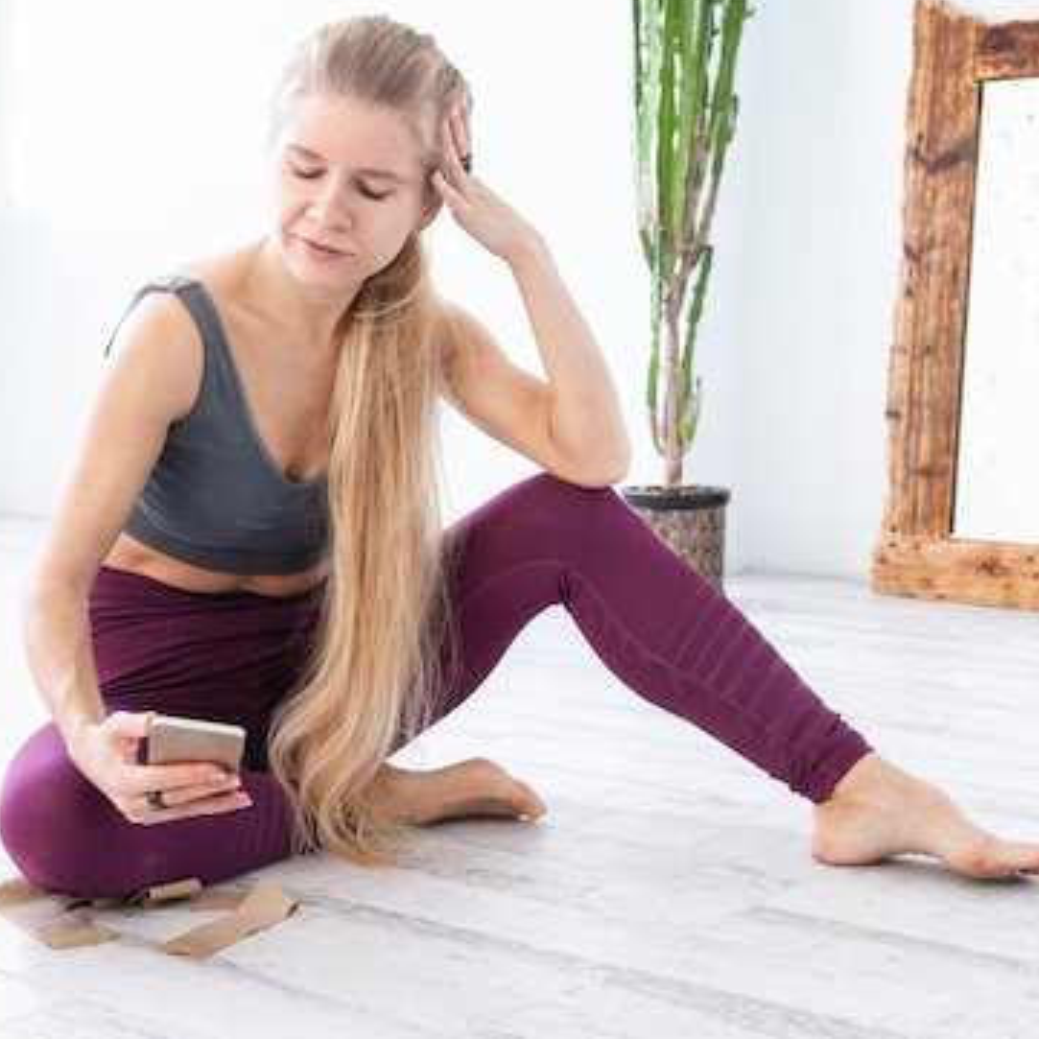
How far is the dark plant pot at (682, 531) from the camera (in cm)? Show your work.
Edges: (622, 493), (730, 493)
True span: about 20.6 cm
Span in the image = 730 - 622 = 108 px
Focal length: about 1840 px
Depth = focal length * true span / span in the image = 1840 * 20.6 / 108 = 351.0 cm
